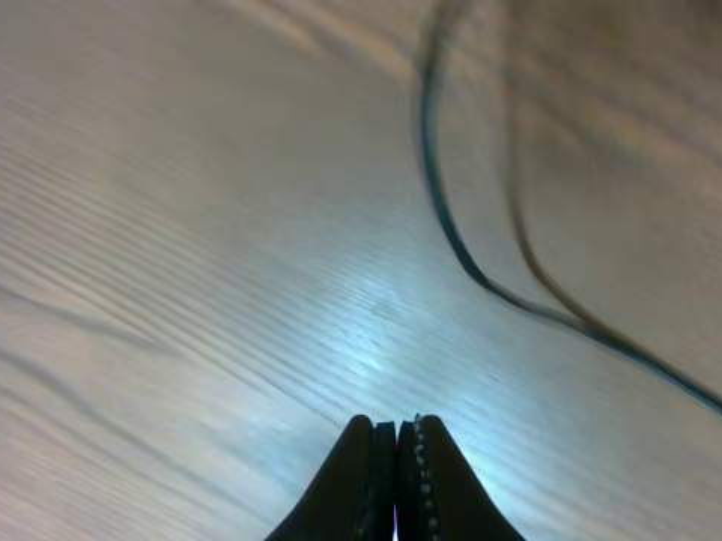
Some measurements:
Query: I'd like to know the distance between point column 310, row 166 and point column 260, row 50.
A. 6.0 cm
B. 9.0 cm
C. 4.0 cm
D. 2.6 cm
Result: A. 6.0 cm
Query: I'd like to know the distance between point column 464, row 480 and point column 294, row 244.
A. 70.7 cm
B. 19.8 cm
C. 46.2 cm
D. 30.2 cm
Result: B. 19.8 cm
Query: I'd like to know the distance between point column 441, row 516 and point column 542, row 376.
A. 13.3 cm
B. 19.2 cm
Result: B. 19.2 cm
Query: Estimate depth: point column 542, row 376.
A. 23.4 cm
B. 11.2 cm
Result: A. 23.4 cm
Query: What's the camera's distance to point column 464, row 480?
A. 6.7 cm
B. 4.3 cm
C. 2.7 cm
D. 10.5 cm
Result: A. 6.7 cm
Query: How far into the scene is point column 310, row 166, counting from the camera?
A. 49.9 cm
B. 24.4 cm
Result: B. 24.4 cm
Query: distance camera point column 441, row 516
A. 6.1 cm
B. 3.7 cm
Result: A. 6.1 cm
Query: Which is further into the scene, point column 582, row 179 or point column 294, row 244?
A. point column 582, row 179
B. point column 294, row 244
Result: B. point column 294, row 244
